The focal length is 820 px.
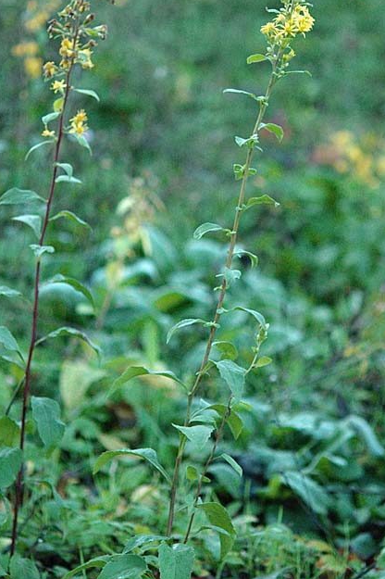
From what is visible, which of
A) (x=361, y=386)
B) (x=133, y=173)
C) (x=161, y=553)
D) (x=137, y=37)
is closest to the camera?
(x=161, y=553)

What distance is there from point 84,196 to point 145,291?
2.84ft

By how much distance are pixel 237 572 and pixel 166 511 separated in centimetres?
25

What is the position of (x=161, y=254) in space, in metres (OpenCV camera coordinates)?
(-0.14, -0.16, 3.74)

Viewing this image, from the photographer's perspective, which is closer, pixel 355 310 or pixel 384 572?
pixel 384 572

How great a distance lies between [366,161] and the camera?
5.09 meters

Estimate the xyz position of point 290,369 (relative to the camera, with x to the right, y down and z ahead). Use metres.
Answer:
(0.38, 0.31, 3.17)

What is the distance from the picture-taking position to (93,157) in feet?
14.7

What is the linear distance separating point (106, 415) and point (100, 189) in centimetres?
160

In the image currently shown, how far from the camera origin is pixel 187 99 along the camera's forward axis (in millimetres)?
5757

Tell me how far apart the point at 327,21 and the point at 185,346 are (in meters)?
5.38

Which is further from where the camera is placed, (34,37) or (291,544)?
(34,37)

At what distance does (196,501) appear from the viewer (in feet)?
5.08

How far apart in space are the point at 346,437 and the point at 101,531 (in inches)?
33.9

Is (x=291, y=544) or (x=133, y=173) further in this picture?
(x=133, y=173)

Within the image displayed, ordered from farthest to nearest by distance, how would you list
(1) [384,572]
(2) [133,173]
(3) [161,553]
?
(2) [133,173] → (1) [384,572] → (3) [161,553]

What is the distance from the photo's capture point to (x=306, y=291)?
4.13 m

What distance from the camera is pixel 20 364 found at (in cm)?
174

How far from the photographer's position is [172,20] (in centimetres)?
683

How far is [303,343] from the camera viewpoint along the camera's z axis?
11.0 feet

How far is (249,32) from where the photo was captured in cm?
707

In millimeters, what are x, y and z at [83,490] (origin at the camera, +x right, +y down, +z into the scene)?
(-318, 589, 2401)

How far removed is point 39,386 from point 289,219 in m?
2.08
